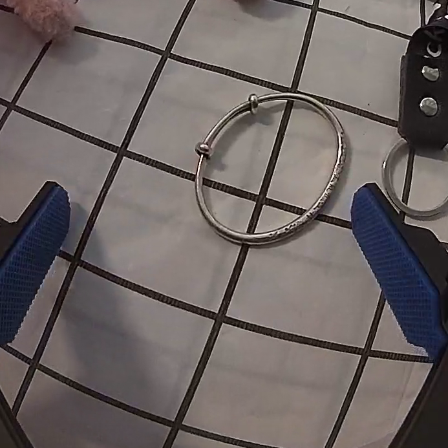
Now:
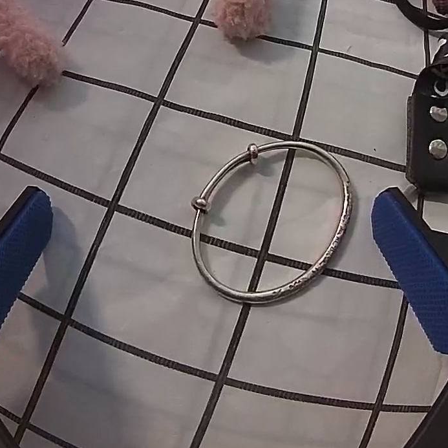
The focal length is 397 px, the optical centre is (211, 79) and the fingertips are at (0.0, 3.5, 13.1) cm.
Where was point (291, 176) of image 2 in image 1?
[288, 126]
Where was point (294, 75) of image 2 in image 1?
[294, 32]
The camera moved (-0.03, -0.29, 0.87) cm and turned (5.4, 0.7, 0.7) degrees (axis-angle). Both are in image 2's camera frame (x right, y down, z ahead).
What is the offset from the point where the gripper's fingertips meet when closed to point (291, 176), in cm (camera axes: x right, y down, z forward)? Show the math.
In image 1: (288, 126)
Lens distortion: too large to triangulate
Depth ≈ 11.9 cm
Right of the camera = (x - centre x) × depth / focal length = (291 - 211) × 11.9 / 397 = 2.4 cm
Down from the camera = (y - centre y) × depth / focal length = (176 - 79) × 11.9 / 397 = 2.9 cm
From the fingertips = (right, down, depth) - fingertips = (2.4, 2.9, 11.9) - (0.0, 3.5, 13.1) = (2.4, -0.6, -1.2) cm
Would the fingertips close on that exact spot? maybe
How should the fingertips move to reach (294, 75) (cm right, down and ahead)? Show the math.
In image 1: (294, 32)
Lens distortion: small
With the camera's turn undone = (294, 32) rotated by (-5.4, -0.7, -0.7) degrees = (288, 69)
Shift in x = 288 - 294 = -6 px, too small to triangulate
Depth ≈ 14.0 cm
Right of the camera = (x - centre x) × depth / focal length = (294 - 211) × 14.0 / 397 = 2.9 cm
Down from the camera = (y - centre y) × depth / focal length = (75 - 79) × 14.0 / 397 = -0.1 cm
From the fingertips = (right, down, depth) - fingertips = (2.9, -0.1, 14.0) - (0.0, 3.5, 13.1) = (2.9, -3.6, 0.9) cm
Would the fingertips close on that exact spot? no
